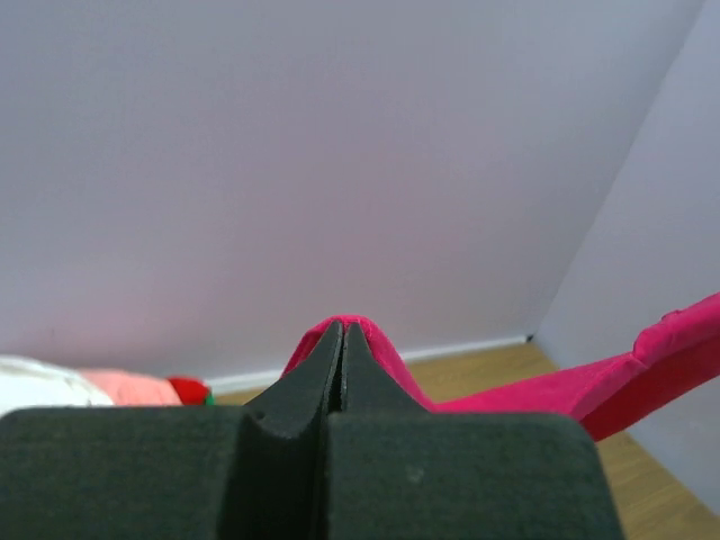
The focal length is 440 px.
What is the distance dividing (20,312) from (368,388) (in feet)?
2.116

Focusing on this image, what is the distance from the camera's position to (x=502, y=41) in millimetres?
627

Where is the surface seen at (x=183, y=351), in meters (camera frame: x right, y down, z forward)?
(-0.283, 0.120, 0.693)

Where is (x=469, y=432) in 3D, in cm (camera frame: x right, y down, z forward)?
(0.8, 1.1, 3.2)

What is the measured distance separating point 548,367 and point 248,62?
0.852 metres

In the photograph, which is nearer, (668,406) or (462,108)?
(462,108)

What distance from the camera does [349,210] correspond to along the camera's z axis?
677 millimetres

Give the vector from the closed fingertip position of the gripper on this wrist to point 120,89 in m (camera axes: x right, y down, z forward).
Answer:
(-0.257, -0.221, 0.325)

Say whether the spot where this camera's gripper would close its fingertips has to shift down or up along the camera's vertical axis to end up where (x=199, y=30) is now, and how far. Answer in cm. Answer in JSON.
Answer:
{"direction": "up", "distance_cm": 28.5}

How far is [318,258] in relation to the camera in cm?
70.1

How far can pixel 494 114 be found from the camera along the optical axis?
2.260 feet

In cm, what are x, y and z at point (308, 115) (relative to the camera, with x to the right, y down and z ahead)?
(-7.1, -20.9, 57.3)

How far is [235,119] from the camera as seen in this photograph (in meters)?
0.539

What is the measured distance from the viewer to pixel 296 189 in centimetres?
62.3

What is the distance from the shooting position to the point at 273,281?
27.20 inches

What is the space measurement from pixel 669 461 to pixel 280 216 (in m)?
0.835

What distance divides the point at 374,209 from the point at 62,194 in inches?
16.24

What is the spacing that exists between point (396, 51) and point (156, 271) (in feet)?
1.435

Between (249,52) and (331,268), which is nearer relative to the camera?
(249,52)

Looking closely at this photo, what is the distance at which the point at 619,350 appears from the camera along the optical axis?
2.977ft

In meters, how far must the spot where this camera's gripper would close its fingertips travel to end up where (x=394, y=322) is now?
0.711

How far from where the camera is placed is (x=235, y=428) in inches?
1.41

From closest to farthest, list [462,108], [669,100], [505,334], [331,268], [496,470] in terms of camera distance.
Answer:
[496,470]
[462,108]
[331,268]
[669,100]
[505,334]

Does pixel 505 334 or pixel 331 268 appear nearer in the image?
pixel 331 268

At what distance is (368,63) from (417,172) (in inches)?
7.26

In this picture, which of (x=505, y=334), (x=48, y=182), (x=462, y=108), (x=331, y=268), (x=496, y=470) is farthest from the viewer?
(x=505, y=334)

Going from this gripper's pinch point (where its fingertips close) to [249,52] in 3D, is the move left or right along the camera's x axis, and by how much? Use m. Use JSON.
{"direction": "left", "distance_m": 0.125}
